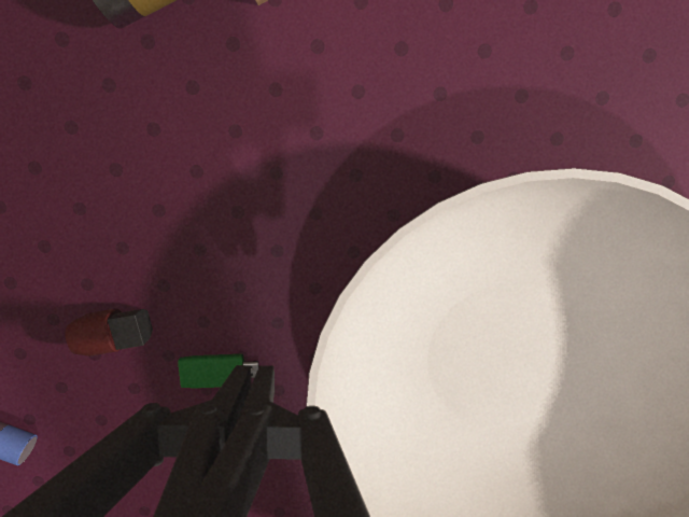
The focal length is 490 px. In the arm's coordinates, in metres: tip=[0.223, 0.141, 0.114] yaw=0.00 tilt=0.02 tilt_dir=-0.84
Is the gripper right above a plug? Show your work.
Plug: at (210, 369)
Going straight down, the gripper lands at: (276, 316)
Error right in the picture ≈ -0.029 m
Error up in the picture ≈ -0.025 m
Picture right, in the arm's axes = (cos(yaw), sin(yaw)) = (cos(0.00), sin(0.00)) = (1.000, 0.000)
Picture up, in the arm's axes = (-sin(yaw), cos(yaw)) = (0.000, 1.000)
Move = error right × picture right + error up × picture up = -0.029 × (1.000, 0.000) + (-0.025) × (0.000, 1.000) = (-0.029, -0.025) m
Target = tip + move = (0.223, 0.141) + (-0.029, -0.025) = (0.194, 0.116) m
Length of the move = √((-0.029)² + (-0.025)²) = 0.038 m
Lined up (within 0.02 m)? 0.038 ≥ 0.02, so no
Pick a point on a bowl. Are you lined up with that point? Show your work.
Bowl: at (519, 354)
Going straight down, the gripper lands at: (276, 316)
Error right in the picture ≈ 0.112 m
Error up in the picture ≈ -0.015 m
Picture right, in the arm's axes = (cos(yaw), sin(yaw)) = (cos(0.00), sin(0.00)) = (1.000, 0.000)
Picture up, in the arm's axes = (-sin(yaw), cos(yaw)) = (0.000, 1.000)
Move = error right × picture right + error up × picture up = 0.112 × (1.000, 0.000) + (-0.015) × (0.000, 1.000) = (0.112, -0.015) m
Target = tip + move = (0.223, 0.141) + (0.112, -0.015) = (0.335, 0.126) m
Length of the move = √(0.112² + (-0.015)²) = 0.113 m
Lined up (within 0.02 m)? 0.113 ≥ 0.02, so no
